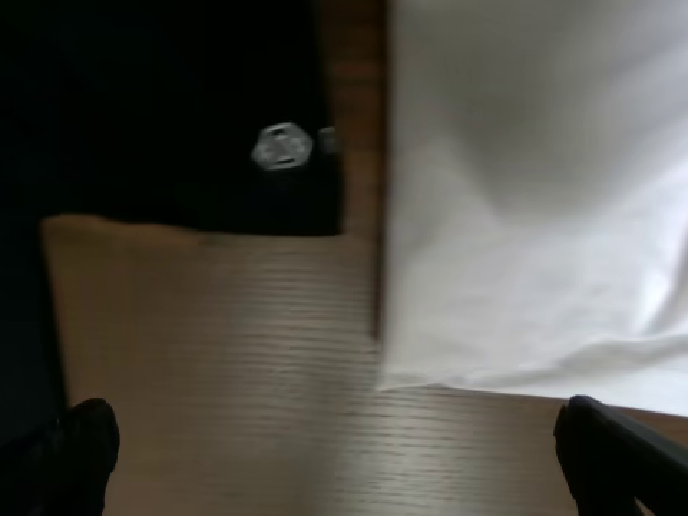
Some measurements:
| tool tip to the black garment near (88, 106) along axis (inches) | 4 |
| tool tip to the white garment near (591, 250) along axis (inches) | 4 |
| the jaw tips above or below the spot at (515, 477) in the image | above |
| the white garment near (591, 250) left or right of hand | right |
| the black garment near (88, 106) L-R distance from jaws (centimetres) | left 9 |
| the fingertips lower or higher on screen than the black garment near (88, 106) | lower |
